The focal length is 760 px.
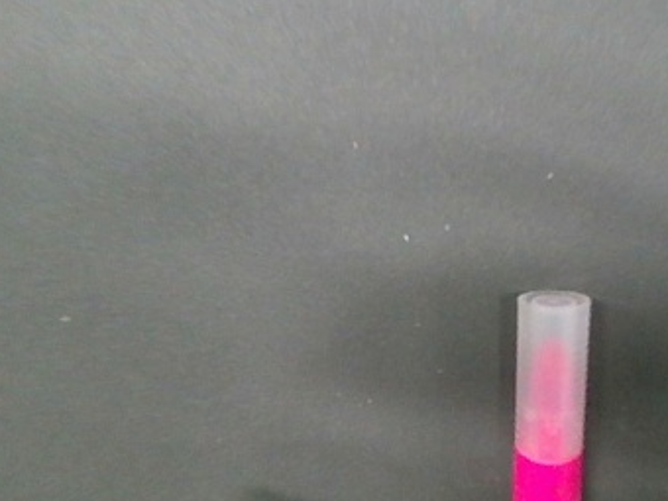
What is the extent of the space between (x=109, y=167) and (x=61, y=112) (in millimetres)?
15

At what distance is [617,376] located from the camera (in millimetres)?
161

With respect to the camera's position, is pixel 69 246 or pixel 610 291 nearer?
pixel 610 291

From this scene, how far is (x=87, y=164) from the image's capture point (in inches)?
6.84

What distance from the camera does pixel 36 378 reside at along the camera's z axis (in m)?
0.188

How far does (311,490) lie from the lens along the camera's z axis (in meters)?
0.180

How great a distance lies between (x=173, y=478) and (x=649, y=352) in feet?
0.377

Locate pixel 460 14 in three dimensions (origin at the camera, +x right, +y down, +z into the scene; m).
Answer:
(0.025, -0.047, 0.152)

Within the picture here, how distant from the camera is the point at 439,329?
6.54 inches

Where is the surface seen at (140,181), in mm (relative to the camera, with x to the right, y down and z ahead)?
(-41, -14, 172)

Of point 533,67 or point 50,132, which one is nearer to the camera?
point 533,67

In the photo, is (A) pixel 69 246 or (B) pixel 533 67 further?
(A) pixel 69 246

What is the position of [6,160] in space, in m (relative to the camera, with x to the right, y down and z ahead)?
(-0.070, -0.019, 0.177)

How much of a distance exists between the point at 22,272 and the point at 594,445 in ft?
0.443

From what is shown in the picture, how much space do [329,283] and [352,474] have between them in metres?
0.046

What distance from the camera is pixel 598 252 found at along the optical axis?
0.156 metres

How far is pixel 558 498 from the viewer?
0.161 m

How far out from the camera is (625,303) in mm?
157

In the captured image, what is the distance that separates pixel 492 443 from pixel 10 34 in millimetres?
135

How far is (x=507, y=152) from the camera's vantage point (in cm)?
15.5

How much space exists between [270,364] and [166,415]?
2.9 cm
